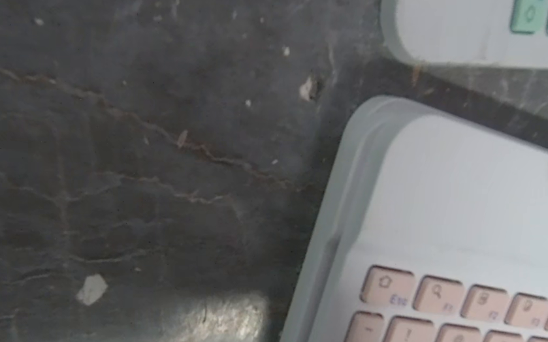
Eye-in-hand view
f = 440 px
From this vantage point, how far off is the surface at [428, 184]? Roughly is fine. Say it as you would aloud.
twelve centimetres
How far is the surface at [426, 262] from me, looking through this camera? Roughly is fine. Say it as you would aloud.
twelve centimetres
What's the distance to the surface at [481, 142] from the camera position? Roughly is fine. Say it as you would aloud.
twelve centimetres
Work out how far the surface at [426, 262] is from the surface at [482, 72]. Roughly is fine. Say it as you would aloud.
five centimetres
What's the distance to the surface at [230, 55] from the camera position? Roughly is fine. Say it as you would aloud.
ten centimetres
